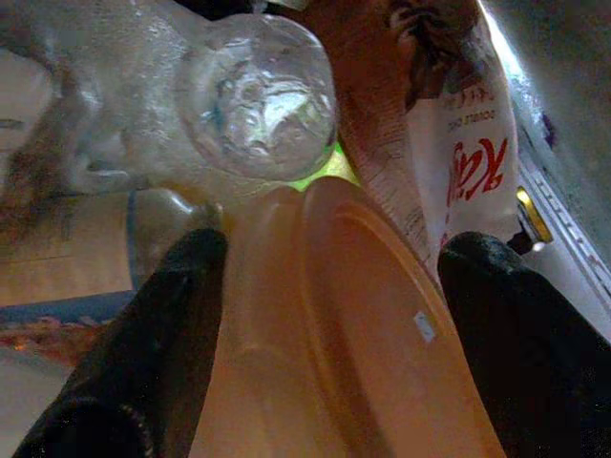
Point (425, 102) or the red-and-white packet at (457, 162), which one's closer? That's point (425, 102).
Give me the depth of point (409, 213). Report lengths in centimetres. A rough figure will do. The depth is 23 centimetres.
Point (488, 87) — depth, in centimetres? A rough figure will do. Looks like 25 centimetres.
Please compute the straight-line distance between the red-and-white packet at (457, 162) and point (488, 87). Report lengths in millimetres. Looks like 52 millimetres.
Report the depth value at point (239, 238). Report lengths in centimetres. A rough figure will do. That's 9 centimetres.
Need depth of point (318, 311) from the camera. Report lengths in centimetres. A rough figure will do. Point (318, 311) sits about 8 centimetres away.
